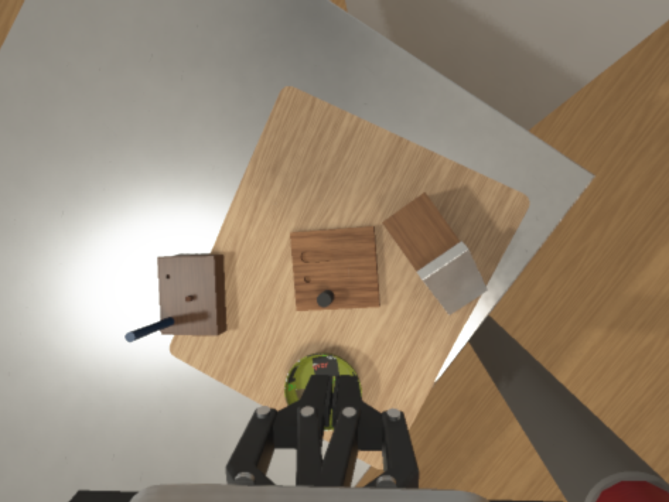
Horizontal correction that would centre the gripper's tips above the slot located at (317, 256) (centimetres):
6.9
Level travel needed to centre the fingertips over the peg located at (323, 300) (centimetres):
4.6
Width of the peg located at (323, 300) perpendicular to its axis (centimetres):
1.4
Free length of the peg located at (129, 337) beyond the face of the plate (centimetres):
5.8
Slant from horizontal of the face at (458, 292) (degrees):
50
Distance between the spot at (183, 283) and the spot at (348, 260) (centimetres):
17.5
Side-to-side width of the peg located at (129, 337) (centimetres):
1.0
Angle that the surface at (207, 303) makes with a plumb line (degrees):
90
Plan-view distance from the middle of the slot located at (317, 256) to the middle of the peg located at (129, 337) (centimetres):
17.2
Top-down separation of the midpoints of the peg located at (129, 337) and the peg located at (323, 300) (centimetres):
17.0
